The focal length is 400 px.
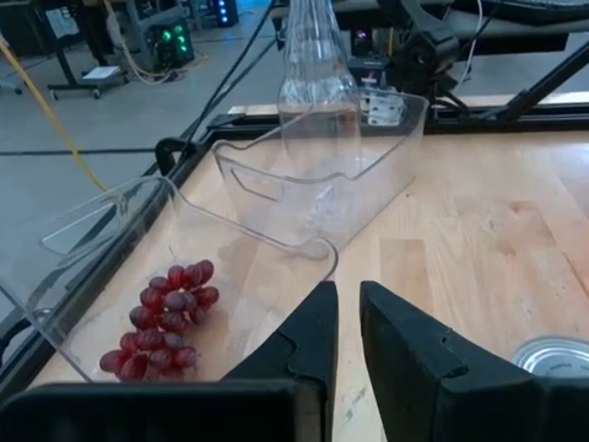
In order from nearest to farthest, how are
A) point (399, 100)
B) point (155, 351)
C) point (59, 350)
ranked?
point (155, 351), point (59, 350), point (399, 100)

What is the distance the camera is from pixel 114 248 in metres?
0.479

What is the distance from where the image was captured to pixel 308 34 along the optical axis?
1.301 feet

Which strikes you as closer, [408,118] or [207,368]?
[207,368]

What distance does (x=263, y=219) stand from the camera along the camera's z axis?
20.39 inches

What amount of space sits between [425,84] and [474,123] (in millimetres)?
108

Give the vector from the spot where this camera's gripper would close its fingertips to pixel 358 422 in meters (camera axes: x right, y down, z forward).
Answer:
(0.033, 0.128, 0.177)

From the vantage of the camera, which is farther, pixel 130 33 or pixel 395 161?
pixel 130 33

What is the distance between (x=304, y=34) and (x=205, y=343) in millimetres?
313

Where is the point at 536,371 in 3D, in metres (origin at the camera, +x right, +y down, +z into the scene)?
(0.167, 0.103, 0.264)

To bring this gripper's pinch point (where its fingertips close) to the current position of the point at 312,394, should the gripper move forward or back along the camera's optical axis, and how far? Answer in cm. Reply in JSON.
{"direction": "back", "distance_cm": 6.2}

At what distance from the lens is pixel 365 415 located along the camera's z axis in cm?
29.0

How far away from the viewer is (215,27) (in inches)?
227.83

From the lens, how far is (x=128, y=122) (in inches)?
136.31

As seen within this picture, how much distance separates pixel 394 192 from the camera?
0.518 metres

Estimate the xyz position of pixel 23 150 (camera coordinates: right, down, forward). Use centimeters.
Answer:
(-218.8, -57.0, 327.1)

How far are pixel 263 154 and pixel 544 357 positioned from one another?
0.509 m

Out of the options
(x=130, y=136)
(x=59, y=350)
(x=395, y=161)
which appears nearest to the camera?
(x=59, y=350)

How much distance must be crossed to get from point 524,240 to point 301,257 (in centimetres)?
24.7

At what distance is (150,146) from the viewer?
2982 millimetres

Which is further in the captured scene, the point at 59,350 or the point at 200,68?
the point at 200,68

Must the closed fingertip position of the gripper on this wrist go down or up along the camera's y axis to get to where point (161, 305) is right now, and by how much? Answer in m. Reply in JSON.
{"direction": "down", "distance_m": 0.051}

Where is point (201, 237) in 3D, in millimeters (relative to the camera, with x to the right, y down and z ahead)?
(-116, 21, 502)

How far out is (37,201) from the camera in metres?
2.523

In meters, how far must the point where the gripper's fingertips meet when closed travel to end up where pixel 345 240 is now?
0.357

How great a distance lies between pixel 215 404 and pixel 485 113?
2.365 ft

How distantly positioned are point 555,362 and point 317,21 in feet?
1.178
